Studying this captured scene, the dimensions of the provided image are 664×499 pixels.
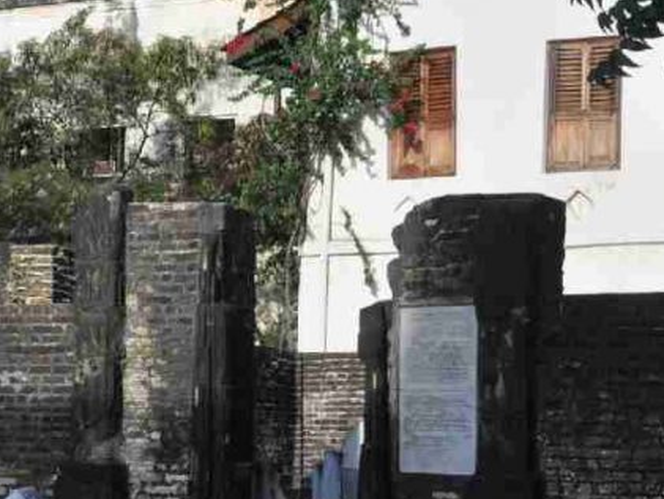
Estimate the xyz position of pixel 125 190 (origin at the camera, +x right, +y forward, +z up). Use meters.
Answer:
(-1.60, 14.37, 0.46)

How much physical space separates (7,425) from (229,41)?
14057 millimetres

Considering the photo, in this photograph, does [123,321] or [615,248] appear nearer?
[123,321]

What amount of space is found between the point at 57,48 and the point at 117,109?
1.40 meters

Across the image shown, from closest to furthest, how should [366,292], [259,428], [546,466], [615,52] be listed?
[615,52]
[546,466]
[259,428]
[366,292]

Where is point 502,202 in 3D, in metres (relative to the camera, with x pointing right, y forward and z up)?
(1.16, 12.82, 0.32)

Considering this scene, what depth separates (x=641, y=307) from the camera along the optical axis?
488 inches

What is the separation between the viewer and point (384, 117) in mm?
22937

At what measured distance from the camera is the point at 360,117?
23062mm

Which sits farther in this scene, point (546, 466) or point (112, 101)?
point (112, 101)

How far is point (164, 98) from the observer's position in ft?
90.6

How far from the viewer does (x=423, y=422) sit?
12.9 metres

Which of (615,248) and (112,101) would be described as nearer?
(615,248)

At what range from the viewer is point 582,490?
1243 cm

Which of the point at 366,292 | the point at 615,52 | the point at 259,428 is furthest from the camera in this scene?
the point at 366,292

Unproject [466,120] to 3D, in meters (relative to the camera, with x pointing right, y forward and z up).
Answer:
(1.60, 22.55, 1.54)

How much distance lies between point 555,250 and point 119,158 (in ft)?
51.7

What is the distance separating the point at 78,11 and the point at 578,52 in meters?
10.7

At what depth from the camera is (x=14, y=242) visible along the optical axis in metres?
16.7

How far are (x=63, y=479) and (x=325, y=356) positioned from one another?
795 centimetres

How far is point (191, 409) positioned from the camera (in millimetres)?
13755

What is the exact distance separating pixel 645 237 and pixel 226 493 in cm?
946

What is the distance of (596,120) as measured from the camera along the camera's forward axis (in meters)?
22.0
